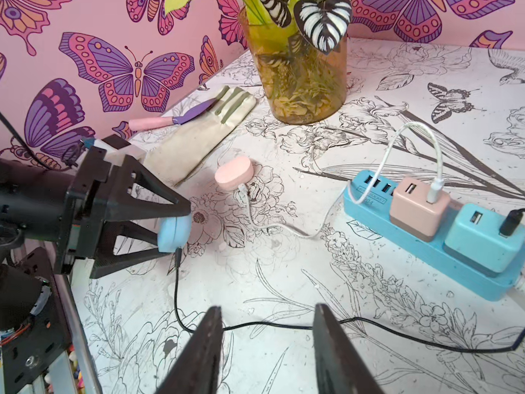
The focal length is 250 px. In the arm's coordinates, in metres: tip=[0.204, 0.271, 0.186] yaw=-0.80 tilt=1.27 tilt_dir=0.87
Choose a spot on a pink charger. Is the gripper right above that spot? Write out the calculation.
Pink charger: pixel (418, 208)
Spot straight below the gripper: (327, 393)
Error right in the image ≈ 0.103 m
Error up in the image ≈ 0.106 m
Image right, in the arm's axes = (cos(yaw), sin(yaw)) = (cos(-0.80), sin(-0.80)) = (0.697, -0.717)
Image up, in the arm's axes = (-sin(yaw), cos(yaw)) = (0.717, 0.697)
Move = error right · image right + error up · image up = 0.103 · (0.697, -0.717) + 0.106 · (0.717, 0.697) = (0.148, 0.000) m
New position = tip + move = (0.204, 0.271) + (0.148, 0.000) = (0.352, 0.271) m
Distance to move = √(0.148² + 0.000²) = 0.148 m
Lined up (within 0.02 m)? 0.148 ≥ 0.02, so no
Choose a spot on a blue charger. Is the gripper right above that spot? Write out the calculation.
Blue charger: pixel (478, 241)
Spot straight below the gripper: (327, 393)
Error right in the image ≈ 0.134 m
Error up in the image ≈ 0.073 m
Image right, in the arm's axes = (cos(yaw), sin(yaw)) = (cos(-0.80), sin(-0.80)) = (0.697, -0.717)
Image up, in the arm's axes = (-sin(yaw), cos(yaw)) = (0.717, 0.697)
Move = error right · image right + error up · image up = 0.134 · (0.697, -0.717) + 0.073 · (0.717, 0.697) = (0.146, -0.045) m
New position = tip + move = (0.204, 0.271) + (0.146, -0.045) = (0.350, 0.226) m
Distance to move = √(0.146² + (-0.045)²) = 0.153 m
Lined up (within 0.02 m)? 0.153 ≥ 0.02, so no
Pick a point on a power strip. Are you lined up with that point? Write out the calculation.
Power strip: pixel (419, 251)
Spot straight below the gripper: (327, 393)
Error right in the image ≈ 0.108 m
Error up in the image ≈ 0.098 m
Image right, in the arm's axes = (cos(yaw), sin(yaw)) = (cos(-0.80), sin(-0.80)) = (0.697, -0.717)
Image up, in the arm's axes = (-sin(yaw), cos(yaw)) = (0.717, 0.697)
Move = error right · image right + error up · image up = 0.108 · (0.697, -0.717) + 0.098 · (0.717, 0.697) = (0.146, -0.009) m
New position = tip + move = (0.204, 0.271) + (0.146, -0.009) = (0.350, 0.262) m
Distance to move = √(0.146² + (-0.009)²) = 0.146 m
Lined up (within 0.02 m)? 0.146 ≥ 0.02, so no
